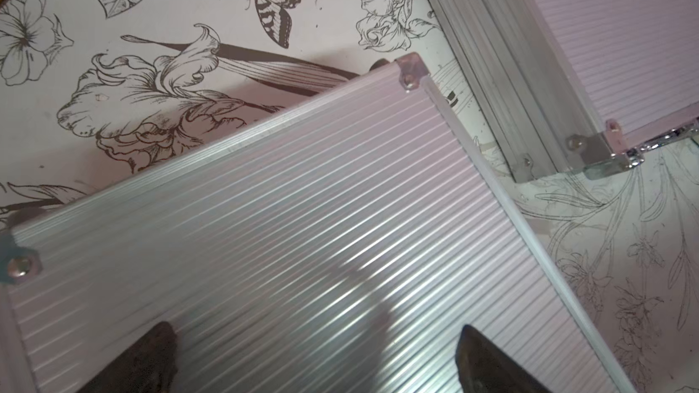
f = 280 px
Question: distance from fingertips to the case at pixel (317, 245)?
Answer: 34 millimeters, roughly.

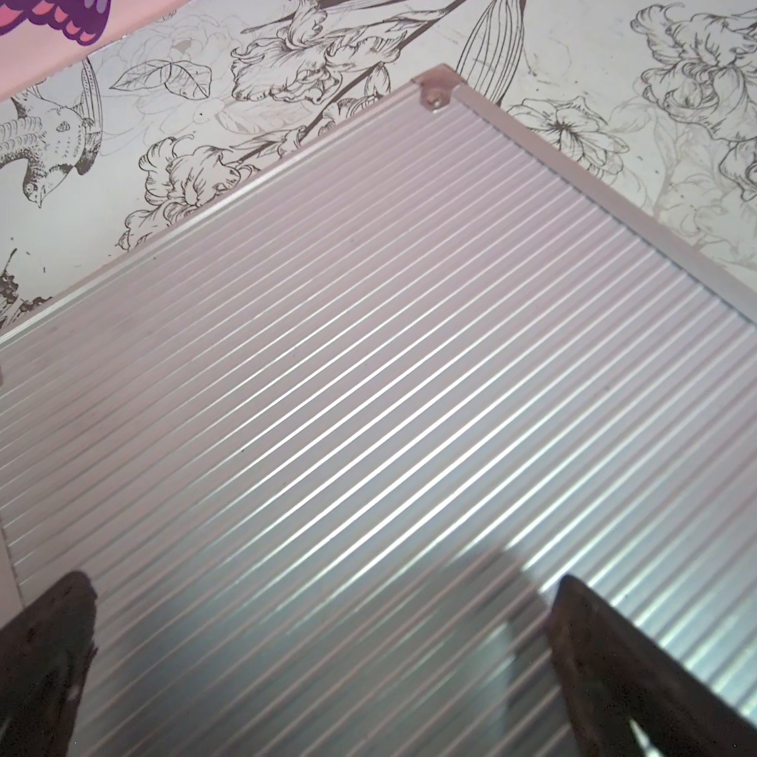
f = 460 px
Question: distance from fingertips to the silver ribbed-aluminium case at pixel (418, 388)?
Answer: 55 millimeters, roughly.

